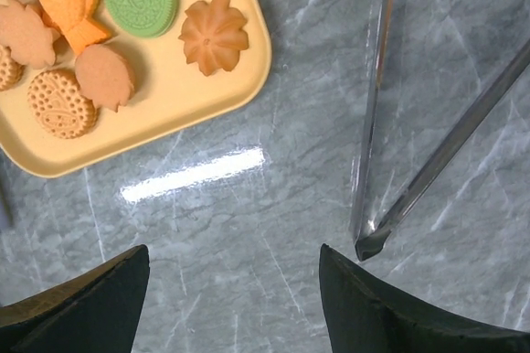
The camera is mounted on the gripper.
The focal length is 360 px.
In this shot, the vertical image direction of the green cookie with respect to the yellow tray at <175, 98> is up.
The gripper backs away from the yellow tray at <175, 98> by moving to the right.
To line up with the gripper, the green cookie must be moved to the right in this image.
